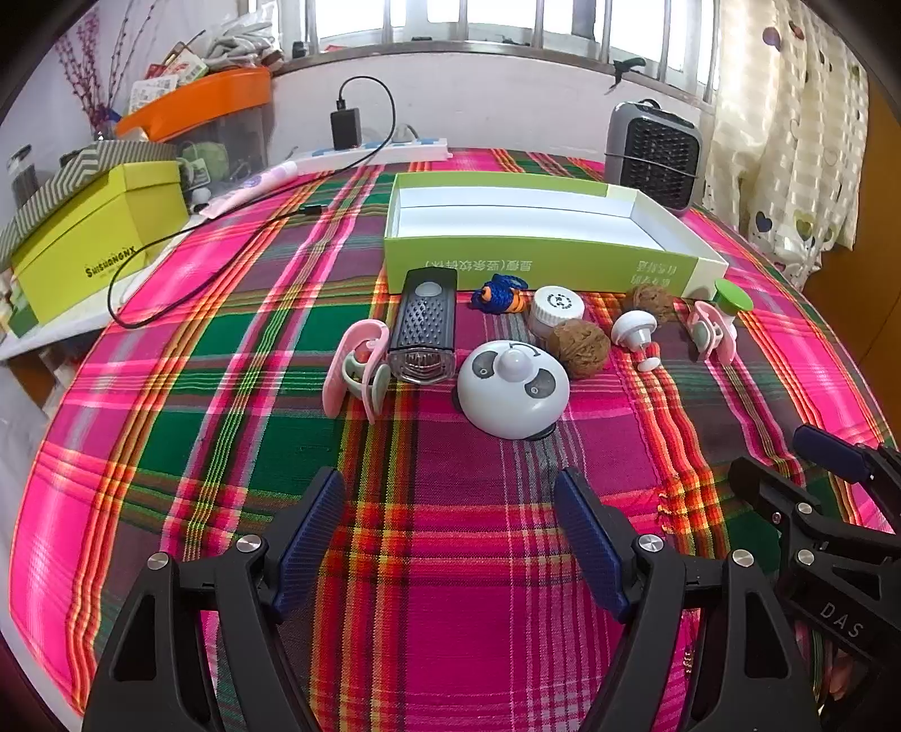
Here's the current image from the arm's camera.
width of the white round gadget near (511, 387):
44 millimetres
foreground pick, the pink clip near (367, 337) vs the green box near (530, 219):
the pink clip
